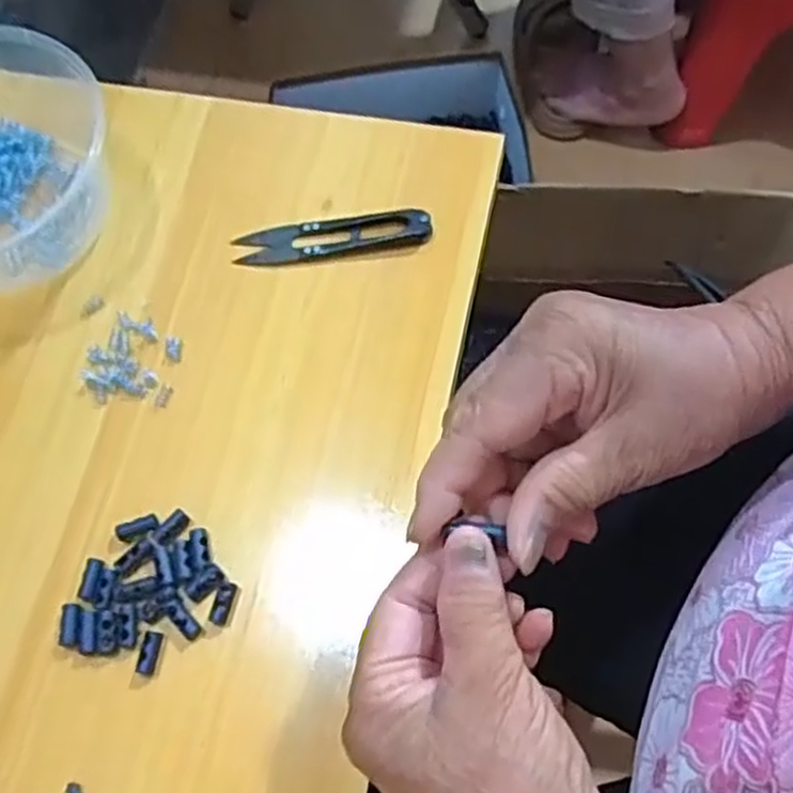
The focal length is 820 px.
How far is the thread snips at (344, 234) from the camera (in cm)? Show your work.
Opposite edges: (235, 259), (433, 231)
Real span ~ 10.5 cm
Span in the image = sqrt((433 - 235)**2 + (259 - 231)**2) = 200 px
Depth = focal length * real span / span in the image = 820 * 10.5 / 200 = 43.0 cm
